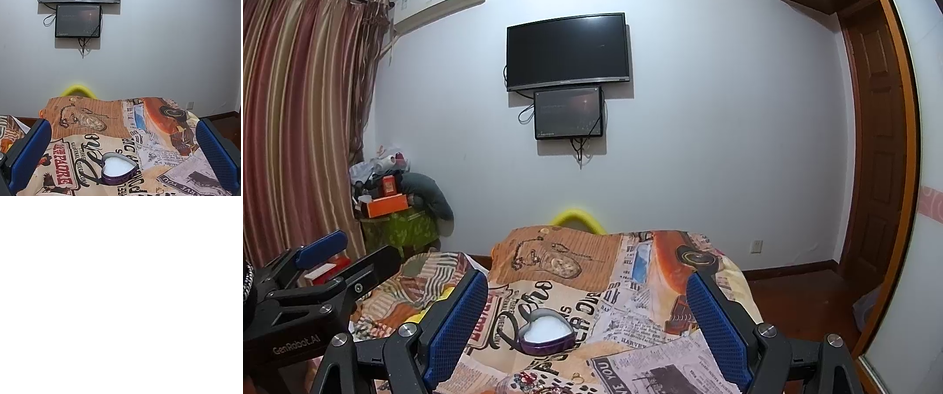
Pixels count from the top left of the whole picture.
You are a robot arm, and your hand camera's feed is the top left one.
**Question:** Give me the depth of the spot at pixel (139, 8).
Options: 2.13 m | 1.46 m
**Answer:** 1.46 m

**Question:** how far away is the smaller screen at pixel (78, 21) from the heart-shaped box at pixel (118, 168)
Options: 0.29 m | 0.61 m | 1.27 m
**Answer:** 1.27 m

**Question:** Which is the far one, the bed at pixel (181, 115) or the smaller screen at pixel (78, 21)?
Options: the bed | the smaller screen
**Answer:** the smaller screen

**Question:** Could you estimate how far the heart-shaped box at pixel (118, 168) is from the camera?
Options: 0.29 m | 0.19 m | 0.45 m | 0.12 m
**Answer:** 0.45 m

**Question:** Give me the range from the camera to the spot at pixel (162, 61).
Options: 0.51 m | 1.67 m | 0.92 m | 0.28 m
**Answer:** 1.67 m

